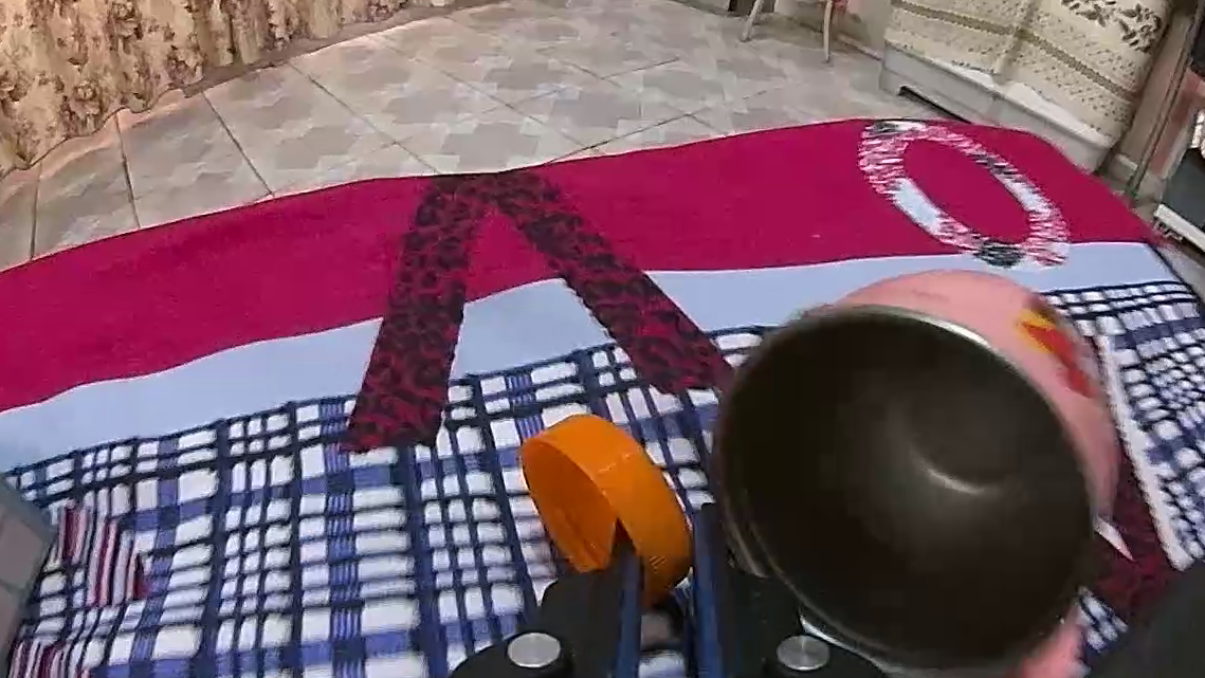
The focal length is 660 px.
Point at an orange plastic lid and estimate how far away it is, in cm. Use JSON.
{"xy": [604, 504], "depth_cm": 10.9}
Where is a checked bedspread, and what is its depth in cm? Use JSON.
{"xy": [276, 498], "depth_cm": 13.2}
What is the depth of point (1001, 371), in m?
0.089
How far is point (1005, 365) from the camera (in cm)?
8.8
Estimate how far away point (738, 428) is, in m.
0.126
